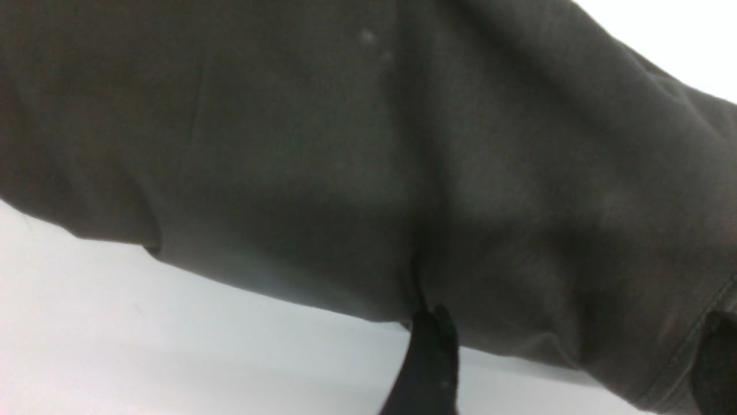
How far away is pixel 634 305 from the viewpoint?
17.6 centimetres

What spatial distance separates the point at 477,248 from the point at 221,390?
13.1 centimetres

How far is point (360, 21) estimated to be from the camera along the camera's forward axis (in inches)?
7.04

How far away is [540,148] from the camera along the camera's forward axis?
17.6 cm

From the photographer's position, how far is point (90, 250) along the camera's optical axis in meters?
0.229

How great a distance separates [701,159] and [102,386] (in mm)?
257

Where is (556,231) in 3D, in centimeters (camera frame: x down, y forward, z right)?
(0.5, 17.9, 6.1)

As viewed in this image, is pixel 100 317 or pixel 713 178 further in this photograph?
pixel 100 317

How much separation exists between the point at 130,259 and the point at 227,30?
0.108m

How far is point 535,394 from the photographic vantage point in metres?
0.211

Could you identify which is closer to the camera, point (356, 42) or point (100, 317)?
point (356, 42)

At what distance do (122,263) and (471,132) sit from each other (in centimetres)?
15.9

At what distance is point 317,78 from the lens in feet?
0.603

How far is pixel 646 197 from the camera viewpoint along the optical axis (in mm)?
173

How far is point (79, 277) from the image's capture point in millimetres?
231

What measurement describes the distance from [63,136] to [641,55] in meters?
0.213

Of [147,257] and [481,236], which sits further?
[147,257]

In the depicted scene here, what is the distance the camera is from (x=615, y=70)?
16.6 cm

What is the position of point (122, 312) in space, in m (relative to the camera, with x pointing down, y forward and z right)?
(0.042, 0.231, -0.113)

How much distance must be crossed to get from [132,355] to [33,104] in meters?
0.112

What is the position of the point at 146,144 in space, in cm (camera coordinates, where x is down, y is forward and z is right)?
(-2.7, 19.3, -8.6)
